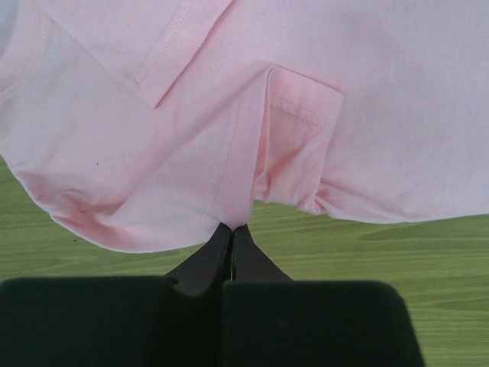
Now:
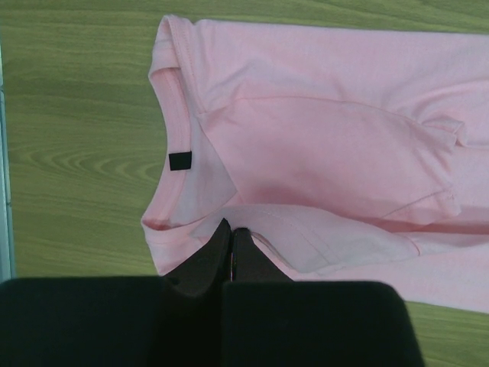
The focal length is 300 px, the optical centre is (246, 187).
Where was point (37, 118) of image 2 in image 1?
out of view
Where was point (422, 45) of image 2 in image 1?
out of view
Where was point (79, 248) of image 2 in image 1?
out of view
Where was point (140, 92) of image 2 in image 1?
out of view
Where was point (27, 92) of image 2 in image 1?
out of view
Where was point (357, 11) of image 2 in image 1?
out of view
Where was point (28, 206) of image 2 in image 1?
out of view
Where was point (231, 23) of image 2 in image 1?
out of view
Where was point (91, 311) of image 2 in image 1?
on the gripper
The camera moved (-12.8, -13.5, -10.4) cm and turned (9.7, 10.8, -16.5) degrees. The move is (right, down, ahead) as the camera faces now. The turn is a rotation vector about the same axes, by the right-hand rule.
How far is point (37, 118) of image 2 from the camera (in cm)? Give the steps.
Same point in image 1: out of view, so can't triangulate
Depth by eye ≈ 28.2 cm
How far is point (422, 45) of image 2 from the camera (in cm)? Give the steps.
Same point in image 1: out of view, so can't triangulate
Depth by eye ≈ 23.7 cm
